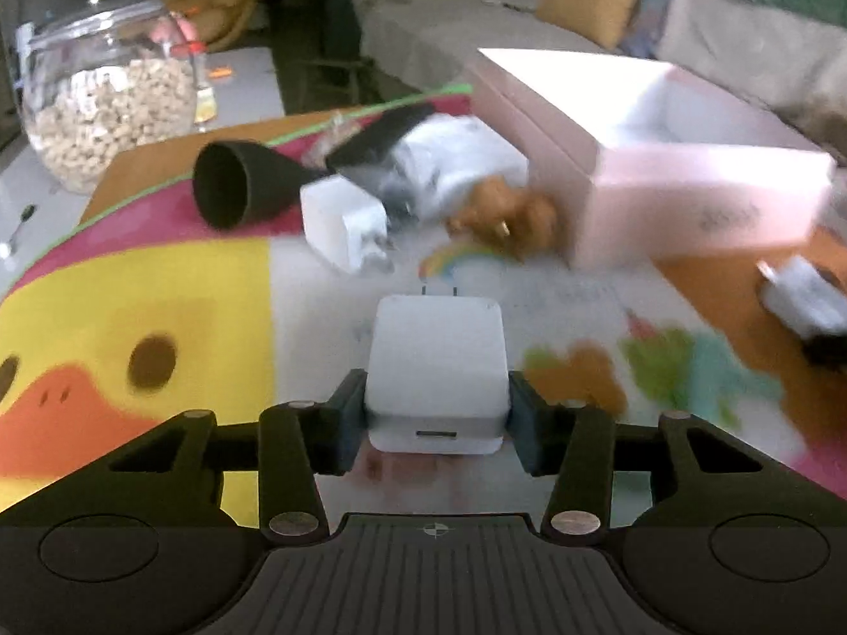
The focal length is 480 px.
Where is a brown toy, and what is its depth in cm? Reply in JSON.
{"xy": [515, 221], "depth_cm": 23.9}
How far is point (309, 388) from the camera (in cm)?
16.6
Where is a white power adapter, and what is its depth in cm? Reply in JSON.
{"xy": [437, 388], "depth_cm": 12.8}
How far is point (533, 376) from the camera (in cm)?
17.6
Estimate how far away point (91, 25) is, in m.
0.438
